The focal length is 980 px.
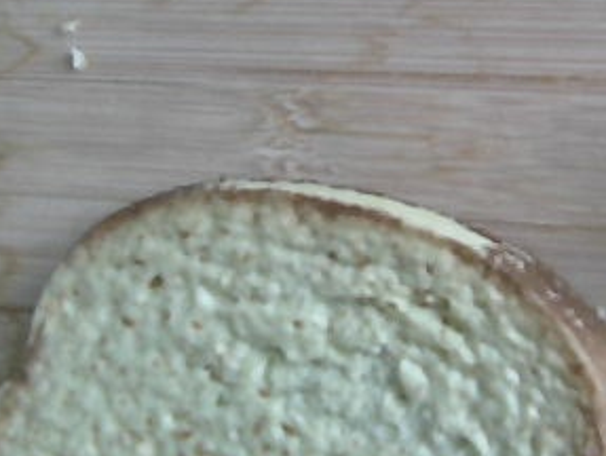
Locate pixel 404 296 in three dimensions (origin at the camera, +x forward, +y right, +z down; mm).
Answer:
(150, 15, 10)

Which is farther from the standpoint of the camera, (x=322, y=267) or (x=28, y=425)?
(x=28, y=425)

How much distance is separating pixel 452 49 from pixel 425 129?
1.5 cm

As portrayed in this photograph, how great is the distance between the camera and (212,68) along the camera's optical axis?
18.6 centimetres

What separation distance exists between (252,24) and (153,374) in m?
0.07

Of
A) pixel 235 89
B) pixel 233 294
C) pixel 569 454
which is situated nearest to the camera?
pixel 569 454

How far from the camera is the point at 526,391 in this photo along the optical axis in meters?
0.14

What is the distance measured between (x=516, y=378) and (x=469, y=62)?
5.7 centimetres

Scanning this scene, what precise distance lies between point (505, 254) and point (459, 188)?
0.02m

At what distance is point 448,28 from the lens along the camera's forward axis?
0.17 metres

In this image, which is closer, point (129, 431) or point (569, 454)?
point (569, 454)

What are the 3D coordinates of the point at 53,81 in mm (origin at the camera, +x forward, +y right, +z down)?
(198, -48, -29)

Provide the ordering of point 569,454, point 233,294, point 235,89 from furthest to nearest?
point 235,89 → point 233,294 → point 569,454

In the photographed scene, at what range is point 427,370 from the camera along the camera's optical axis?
148 millimetres

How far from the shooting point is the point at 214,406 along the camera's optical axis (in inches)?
6.36

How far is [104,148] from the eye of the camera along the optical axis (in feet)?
0.64

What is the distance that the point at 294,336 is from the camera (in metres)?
0.16

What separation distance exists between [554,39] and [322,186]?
48 mm

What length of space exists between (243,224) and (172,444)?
1.45 inches

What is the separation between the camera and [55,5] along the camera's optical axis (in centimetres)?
19.7

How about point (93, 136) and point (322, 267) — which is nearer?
point (322, 267)

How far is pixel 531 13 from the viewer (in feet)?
0.54

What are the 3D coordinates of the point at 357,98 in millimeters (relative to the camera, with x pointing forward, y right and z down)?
(176, 10, -24)
